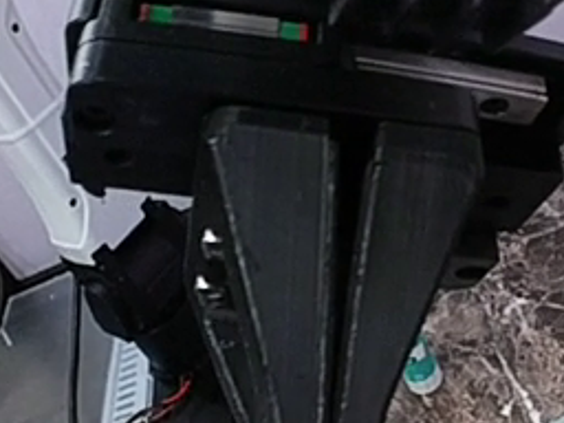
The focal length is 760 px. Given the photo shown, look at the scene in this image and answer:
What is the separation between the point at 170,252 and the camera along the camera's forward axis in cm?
51.4

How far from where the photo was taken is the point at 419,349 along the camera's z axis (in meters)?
0.459

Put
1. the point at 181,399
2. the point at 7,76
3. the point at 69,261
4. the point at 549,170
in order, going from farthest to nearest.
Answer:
the point at 181,399 → the point at 69,261 → the point at 7,76 → the point at 549,170

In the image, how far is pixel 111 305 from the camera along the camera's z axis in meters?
0.503

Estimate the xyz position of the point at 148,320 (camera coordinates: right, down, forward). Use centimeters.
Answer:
(-9.4, 7.6, 52.3)

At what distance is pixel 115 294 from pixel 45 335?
0.258 m

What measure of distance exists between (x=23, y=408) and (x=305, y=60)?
1.973ft

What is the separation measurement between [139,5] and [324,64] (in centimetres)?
3.5

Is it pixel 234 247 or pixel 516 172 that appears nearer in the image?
pixel 234 247

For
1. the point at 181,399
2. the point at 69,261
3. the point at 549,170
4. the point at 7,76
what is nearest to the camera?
the point at 549,170

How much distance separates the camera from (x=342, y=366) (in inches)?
4.62

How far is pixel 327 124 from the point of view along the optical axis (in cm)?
12.4

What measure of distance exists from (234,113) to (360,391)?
0.049 meters

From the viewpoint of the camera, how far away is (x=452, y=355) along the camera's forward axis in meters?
0.491

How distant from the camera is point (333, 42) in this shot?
13.0 cm

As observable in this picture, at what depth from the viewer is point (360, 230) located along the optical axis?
0.398 ft

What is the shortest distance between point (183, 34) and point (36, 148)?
13.81 inches

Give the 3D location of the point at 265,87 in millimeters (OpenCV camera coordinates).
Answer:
(-3, -21, 124)

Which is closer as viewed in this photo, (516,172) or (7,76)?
(516,172)

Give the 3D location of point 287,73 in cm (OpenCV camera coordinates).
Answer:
(0.1, -2.3, 12.6)

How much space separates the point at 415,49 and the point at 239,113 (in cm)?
3.4

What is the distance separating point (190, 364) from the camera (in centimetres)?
56.3

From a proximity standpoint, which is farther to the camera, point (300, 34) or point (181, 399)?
point (181, 399)
